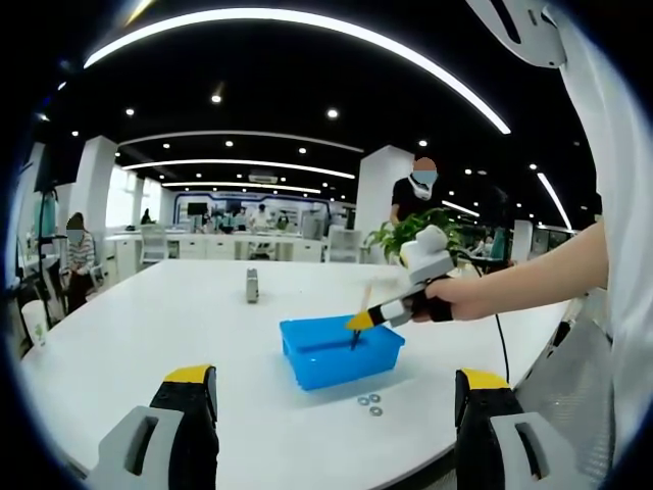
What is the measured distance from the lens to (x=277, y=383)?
0.251 m

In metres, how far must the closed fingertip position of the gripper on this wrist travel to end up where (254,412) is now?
0.164

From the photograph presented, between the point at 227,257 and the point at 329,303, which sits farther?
the point at 227,257

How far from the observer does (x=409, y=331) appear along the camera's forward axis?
18.04 inches

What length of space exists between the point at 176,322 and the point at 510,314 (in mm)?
986

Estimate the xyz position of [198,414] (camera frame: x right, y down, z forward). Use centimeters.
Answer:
(-5.4, 5.7, 5.4)

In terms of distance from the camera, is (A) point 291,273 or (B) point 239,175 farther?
(B) point 239,175

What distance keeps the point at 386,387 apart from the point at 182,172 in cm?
689.5

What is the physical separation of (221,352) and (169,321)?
0.175m

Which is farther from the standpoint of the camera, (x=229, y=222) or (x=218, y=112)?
(x=229, y=222)

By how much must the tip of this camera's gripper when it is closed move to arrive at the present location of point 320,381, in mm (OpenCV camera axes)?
(-27, 90, 135)

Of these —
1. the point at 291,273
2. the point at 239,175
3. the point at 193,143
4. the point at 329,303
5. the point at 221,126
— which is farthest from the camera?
the point at 239,175

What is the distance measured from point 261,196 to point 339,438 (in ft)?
18.200

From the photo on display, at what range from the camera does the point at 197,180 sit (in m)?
4.806

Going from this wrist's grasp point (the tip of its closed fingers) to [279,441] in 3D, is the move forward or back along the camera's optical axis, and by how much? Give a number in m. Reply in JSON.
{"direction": "forward", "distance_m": 0.042}

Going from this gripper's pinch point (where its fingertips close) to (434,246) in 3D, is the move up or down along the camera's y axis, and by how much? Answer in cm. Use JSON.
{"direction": "up", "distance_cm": 8.6}

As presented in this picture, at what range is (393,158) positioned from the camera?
3.199 meters

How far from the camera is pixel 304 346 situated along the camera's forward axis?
13.72 inches

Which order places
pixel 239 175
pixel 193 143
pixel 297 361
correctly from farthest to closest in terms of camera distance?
1. pixel 239 175
2. pixel 193 143
3. pixel 297 361

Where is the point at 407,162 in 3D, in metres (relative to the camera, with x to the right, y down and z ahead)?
(1.184, -1.785, 3.269)

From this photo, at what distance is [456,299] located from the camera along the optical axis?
25.2 cm

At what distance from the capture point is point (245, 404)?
19.9cm

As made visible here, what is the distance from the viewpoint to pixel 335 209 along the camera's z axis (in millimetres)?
5241

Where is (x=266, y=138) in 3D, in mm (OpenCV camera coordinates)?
(-1397, -2485, 3469)

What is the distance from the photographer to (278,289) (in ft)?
2.225

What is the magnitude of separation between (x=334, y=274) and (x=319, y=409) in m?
0.794

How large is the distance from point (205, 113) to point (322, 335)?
3745 mm
